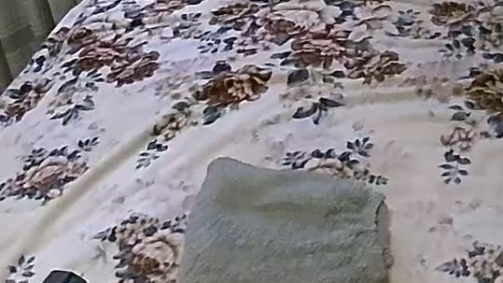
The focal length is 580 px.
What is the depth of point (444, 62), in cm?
125.6
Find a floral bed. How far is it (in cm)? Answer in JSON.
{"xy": [297, 57], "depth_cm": 131.0}
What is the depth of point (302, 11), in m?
1.490
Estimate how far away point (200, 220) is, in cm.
90.3
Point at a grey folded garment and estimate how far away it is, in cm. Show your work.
Pixel: (285, 236)
Endpoints: (186, 231), (392, 262)
Apparent size = √((392 - 186)² + (262 - 231)²) = 208 px
Real size ≈ 32.1 cm
Distance = focal length × real size / apparent size = 580 × 32.1 / 208 = 89.5 cm
